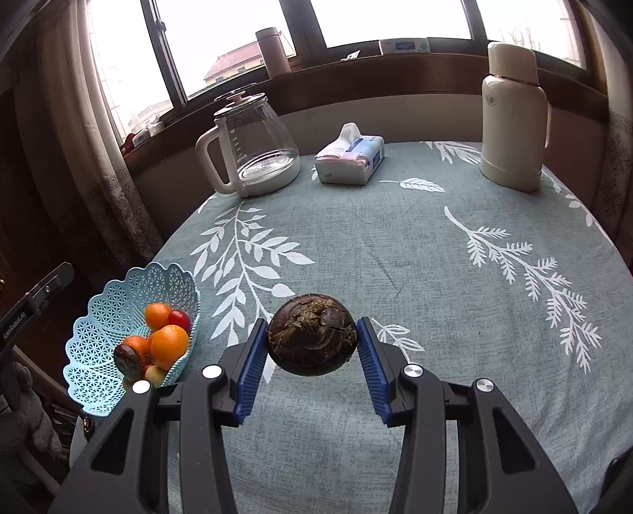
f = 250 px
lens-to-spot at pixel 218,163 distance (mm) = 748
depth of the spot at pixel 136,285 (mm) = 283
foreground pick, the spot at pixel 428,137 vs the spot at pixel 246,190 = spot at pixel 246,190
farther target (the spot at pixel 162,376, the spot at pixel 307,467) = spot at pixel 162,376
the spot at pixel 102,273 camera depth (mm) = 1082
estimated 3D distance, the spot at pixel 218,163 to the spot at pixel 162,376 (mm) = 735
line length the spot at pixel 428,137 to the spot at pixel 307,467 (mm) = 717
